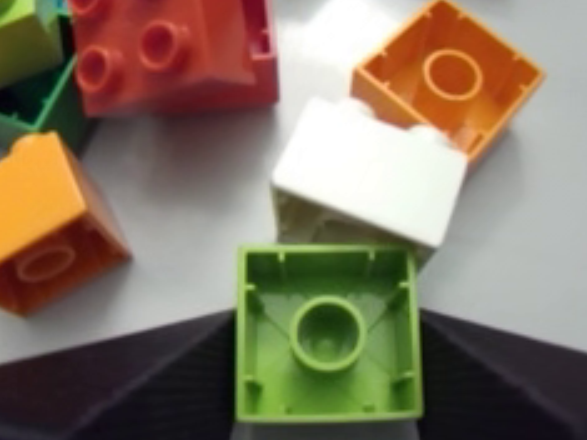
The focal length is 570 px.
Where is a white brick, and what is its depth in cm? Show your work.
Location: (368, 176)
Edges: (278, 164), (458, 190)
Size in the image = sqrt((458 - 278)^2 + (190 - 164)^2) = 182 px
Real size: about 3.2 cm
Distance from the camera = focal length * real size / size in the image = 570 * 3.2 / 182 = 10.0 cm
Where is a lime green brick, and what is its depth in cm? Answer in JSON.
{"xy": [330, 333], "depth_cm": 10.6}
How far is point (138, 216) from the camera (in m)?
0.125
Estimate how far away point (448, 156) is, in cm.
10.1
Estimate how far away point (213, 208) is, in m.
0.127
